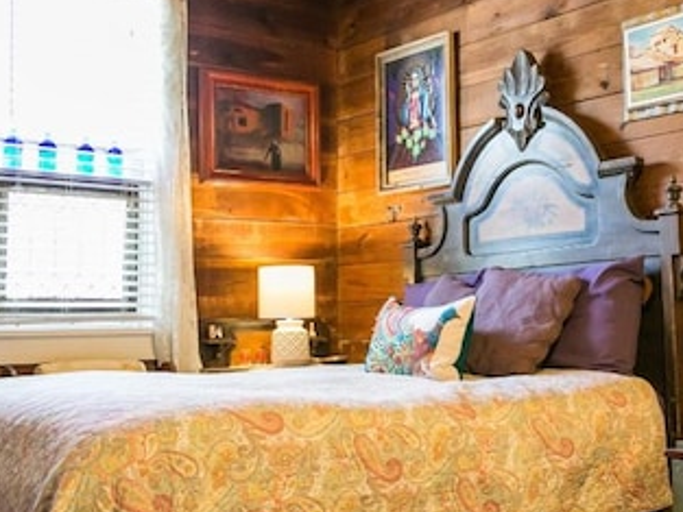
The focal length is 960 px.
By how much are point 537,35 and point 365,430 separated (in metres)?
2.10

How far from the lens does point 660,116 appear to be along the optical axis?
3248mm

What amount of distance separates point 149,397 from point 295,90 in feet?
8.95

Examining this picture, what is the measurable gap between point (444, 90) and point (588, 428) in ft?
6.50

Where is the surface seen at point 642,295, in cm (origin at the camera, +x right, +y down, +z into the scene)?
(100, 13, 313)

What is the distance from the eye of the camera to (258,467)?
212cm

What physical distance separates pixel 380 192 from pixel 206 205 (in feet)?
2.64

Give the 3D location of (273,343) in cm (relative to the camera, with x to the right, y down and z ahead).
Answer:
(-29, 39, 438)

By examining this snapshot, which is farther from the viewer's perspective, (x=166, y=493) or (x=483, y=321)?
(x=483, y=321)

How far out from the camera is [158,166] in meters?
4.40

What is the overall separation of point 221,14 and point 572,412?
2794 millimetres

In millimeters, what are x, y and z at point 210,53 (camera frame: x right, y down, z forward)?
(-599, -944, 4600)

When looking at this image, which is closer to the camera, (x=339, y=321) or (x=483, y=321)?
(x=483, y=321)

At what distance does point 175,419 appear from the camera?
2.06 metres

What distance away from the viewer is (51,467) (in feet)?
6.65

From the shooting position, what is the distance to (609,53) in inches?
136

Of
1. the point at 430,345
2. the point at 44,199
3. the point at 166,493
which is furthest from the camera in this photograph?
the point at 44,199

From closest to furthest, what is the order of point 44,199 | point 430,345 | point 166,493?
point 166,493, point 430,345, point 44,199

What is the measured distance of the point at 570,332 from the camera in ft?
10.3

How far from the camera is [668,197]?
3094mm

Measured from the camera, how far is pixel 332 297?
4852 mm

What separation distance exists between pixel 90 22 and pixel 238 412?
2.70 m

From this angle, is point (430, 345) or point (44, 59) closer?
point (430, 345)
